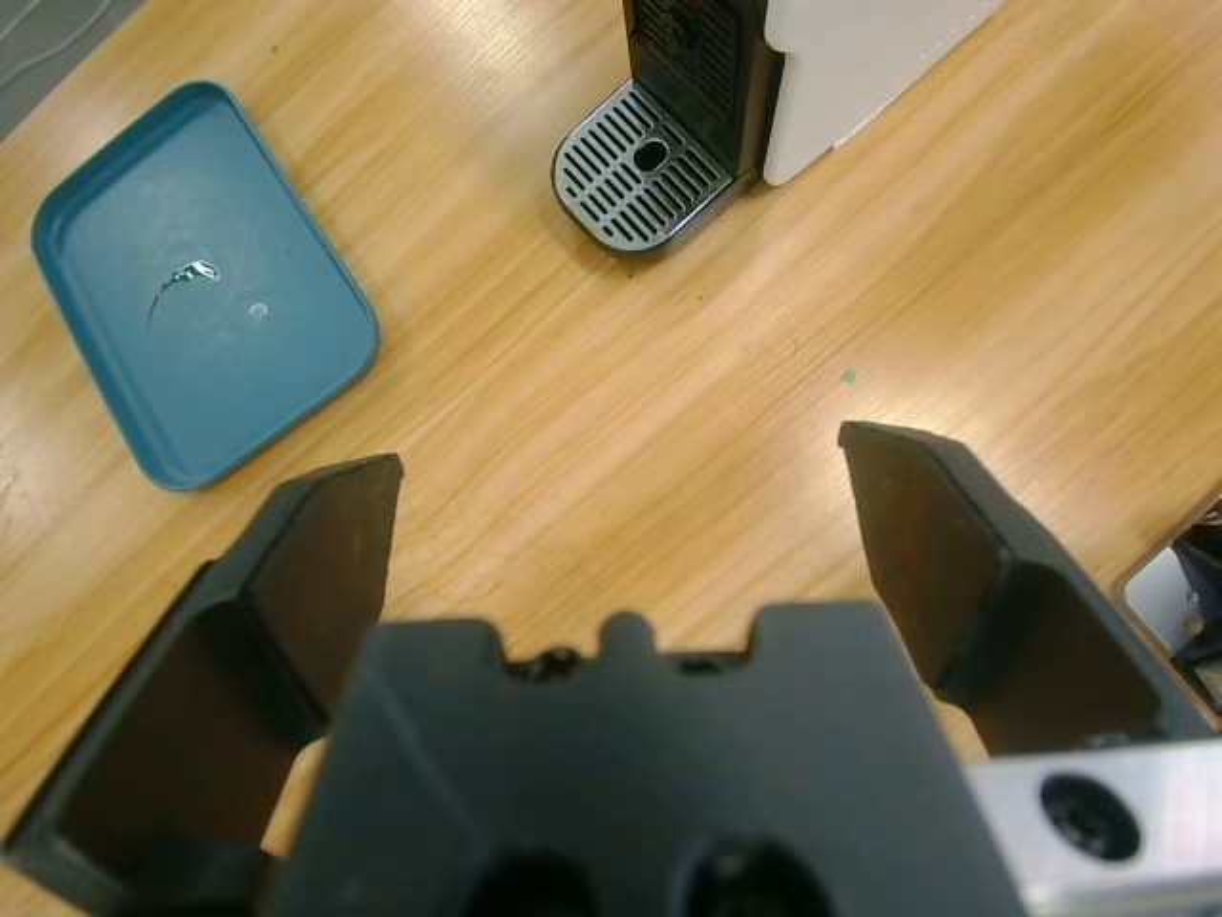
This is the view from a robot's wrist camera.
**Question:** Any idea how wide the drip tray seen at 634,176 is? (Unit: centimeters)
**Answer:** I'd say 8.3 cm.

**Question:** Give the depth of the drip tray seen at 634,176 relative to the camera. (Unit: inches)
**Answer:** Looks like 12.0 in.

